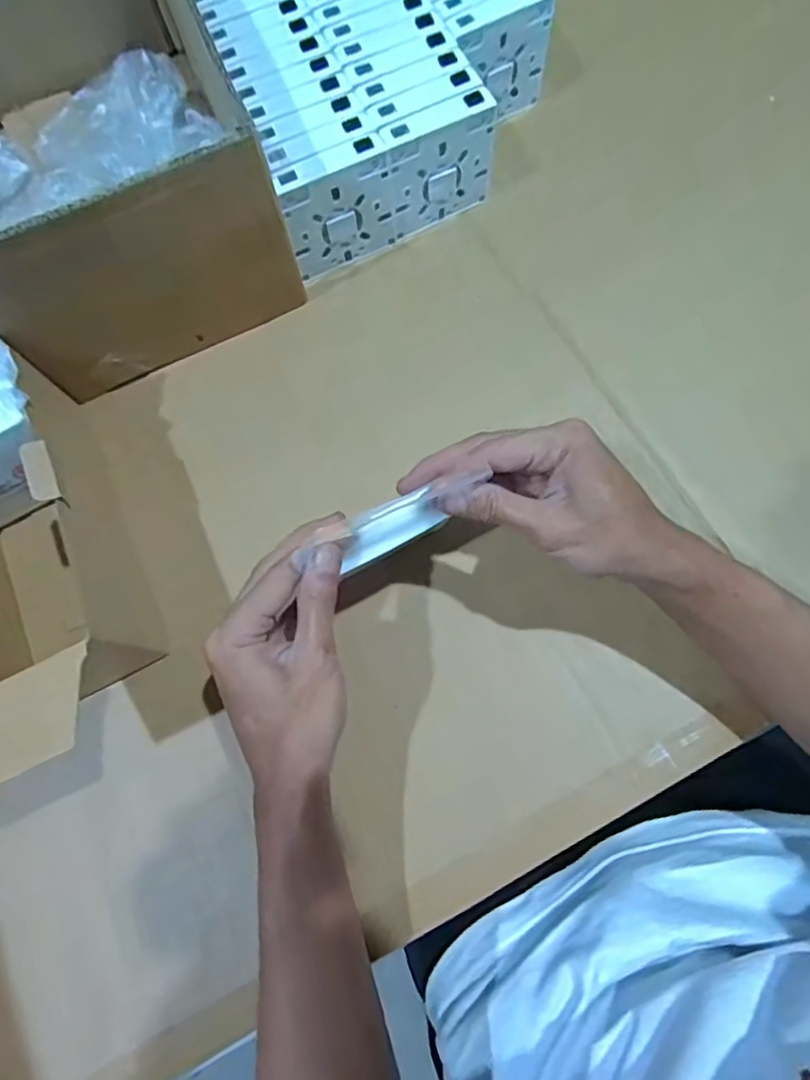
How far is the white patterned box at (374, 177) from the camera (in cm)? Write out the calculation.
Edge pixels: (286, 225), (495, 141)
True span ≈ 17.4 cm
Apparent span = √((495 − 286)² + (225 − 141)²) = 225 px
Focal length ≈ 590 px
Distance from the camera = focal length × true span ÷ apparent span = 590 × 17.4 ÷ 225 = 45.6 cm
